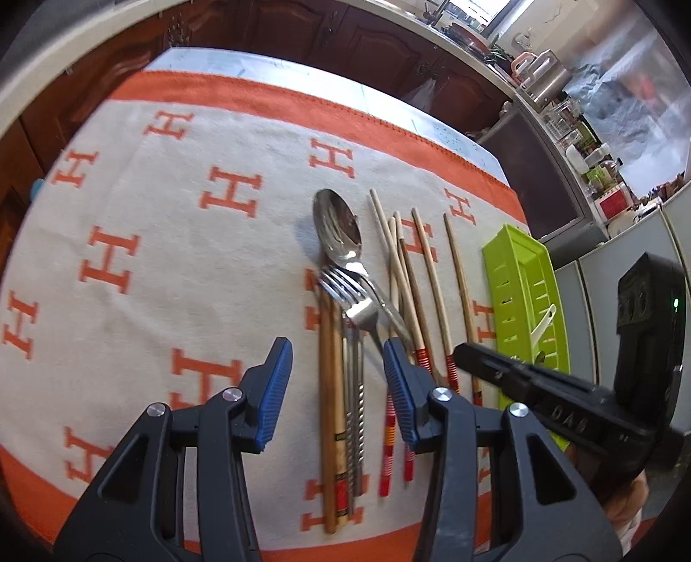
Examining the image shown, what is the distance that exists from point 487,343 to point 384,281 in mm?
136

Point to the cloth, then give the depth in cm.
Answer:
(172, 259), 15.4 cm

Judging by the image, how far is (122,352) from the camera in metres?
0.12

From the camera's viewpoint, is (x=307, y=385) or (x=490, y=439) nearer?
(x=490, y=439)

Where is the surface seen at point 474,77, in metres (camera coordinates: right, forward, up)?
(0.498, 0.701, 0.764)

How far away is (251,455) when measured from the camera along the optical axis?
0.435ft

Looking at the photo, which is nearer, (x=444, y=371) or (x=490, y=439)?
(x=490, y=439)

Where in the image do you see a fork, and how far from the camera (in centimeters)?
(345, 289), 18.1 centimeters

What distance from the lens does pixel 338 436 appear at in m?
0.15

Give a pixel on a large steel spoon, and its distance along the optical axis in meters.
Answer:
[337,225], 0.192 meters

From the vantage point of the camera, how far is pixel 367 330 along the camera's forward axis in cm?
17.3

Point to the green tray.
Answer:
[525, 276]

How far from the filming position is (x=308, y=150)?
9.35 inches

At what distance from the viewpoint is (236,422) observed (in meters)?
0.07

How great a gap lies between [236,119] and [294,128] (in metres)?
0.06

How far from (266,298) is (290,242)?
1.89 inches

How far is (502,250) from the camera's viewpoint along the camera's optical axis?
0.26 metres

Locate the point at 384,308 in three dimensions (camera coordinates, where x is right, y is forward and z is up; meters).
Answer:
(0.030, 0.204, -0.021)

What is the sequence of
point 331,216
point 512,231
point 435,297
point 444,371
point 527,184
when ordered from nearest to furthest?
point 331,216 < point 444,371 < point 435,297 < point 512,231 < point 527,184

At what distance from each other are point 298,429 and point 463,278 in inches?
8.17

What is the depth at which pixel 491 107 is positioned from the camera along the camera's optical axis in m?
0.81
